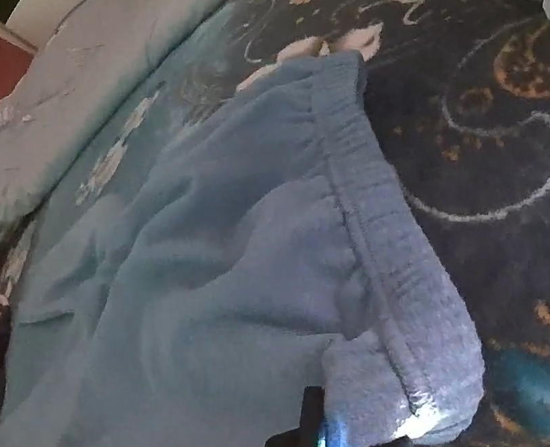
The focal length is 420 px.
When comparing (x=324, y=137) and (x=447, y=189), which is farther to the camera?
(x=324, y=137)

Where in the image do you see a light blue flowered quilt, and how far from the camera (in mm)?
(78, 48), 1144 mm

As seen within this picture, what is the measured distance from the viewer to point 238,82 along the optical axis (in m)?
0.36

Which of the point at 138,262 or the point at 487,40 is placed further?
the point at 138,262

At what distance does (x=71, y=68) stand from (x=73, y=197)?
2.098 feet

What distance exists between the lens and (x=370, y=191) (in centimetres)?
16.2

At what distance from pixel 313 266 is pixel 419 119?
0.09 meters

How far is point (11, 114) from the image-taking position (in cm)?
101.2

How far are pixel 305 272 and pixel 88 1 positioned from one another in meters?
1.72

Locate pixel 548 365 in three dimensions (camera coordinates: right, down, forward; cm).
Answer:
(8.1, 4.0, 10.0)

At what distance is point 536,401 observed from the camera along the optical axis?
0.319 feet

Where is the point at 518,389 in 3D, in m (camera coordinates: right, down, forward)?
(0.072, 0.048, 0.103)

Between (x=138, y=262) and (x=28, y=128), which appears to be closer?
(x=138, y=262)

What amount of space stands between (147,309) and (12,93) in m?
1.30

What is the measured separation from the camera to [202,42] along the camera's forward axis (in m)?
0.54

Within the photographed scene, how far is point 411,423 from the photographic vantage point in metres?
0.10

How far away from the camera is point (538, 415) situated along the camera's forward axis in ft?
0.31

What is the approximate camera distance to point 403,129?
0.19 metres
